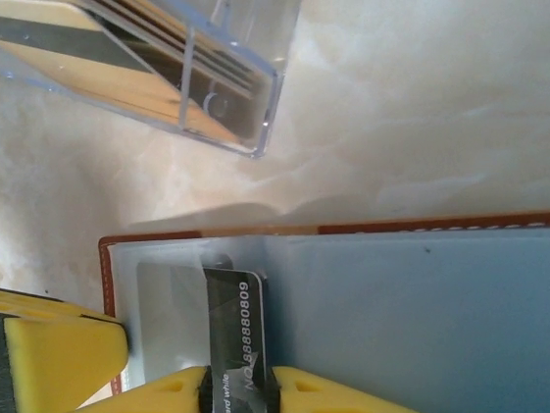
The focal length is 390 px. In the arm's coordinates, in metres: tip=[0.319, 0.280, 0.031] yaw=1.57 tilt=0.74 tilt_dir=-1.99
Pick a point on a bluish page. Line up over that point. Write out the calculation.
Bluish page: pixel (395, 324)
Spot straight below the gripper: (249, 380)
Offset right in the picture: about 0.032 m
Offset up in the picture: about 0.021 m
Picture right, in the arm's axes = (cos(yaw), sin(yaw)) = (cos(1.57), sin(1.57)) = (0.001, 1.000)
Picture up, in the arm's axes = (-sin(yaw), cos(yaw)) = (-1.000, 0.001)
Move = offset right * picture right + offset up * picture up = 0.032 * (0.001, 1.000) + 0.021 * (-1.000, 0.001) = (-0.021, 0.032) m
Goal = tip + move = (0.319, 0.280) + (-0.021, 0.032) = (0.298, 0.312) m
Length of the move = sqrt((-0.021)^2 + 0.032^2) = 0.038 m
Lined up before the move (within 0.02 m)? 0.038 >= 0.02, so no
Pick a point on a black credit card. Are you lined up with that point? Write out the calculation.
Black credit card: pixel (235, 324)
Spot straight below the gripper: (249, 380)
Offset right in the picture: about -0.005 m
Offset up in the picture: about 0.013 m
Picture right, in the arm's axes = (cos(yaw), sin(yaw)) = (cos(1.57), sin(1.57)) = (0.001, 1.000)
Picture up, in the arm's axes = (-sin(yaw), cos(yaw)) = (-1.000, 0.001)
Move = offset right * picture right + offset up * picture up = -0.005 * (0.001, 1.000) + 0.013 * (-1.000, 0.001) = (-0.013, -0.005) m
Goal = tip + move = (0.319, 0.280) + (-0.013, -0.005) = (0.306, 0.275) m
Length of the move = sqrt((-0.013)^2 + (-0.005)^2) = 0.014 m
Lined up (within 0.02 m)? 0.014 < 0.02, so yes
